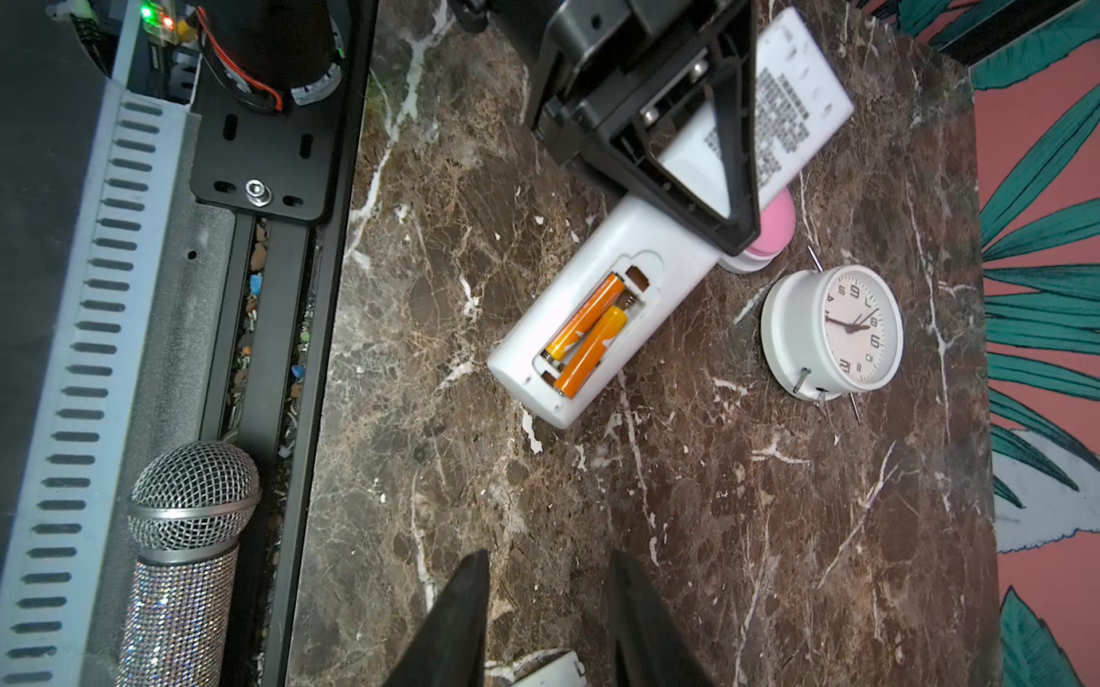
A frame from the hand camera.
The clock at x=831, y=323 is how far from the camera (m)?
About 0.327 m
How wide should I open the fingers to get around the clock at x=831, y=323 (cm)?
About 12.3 cm
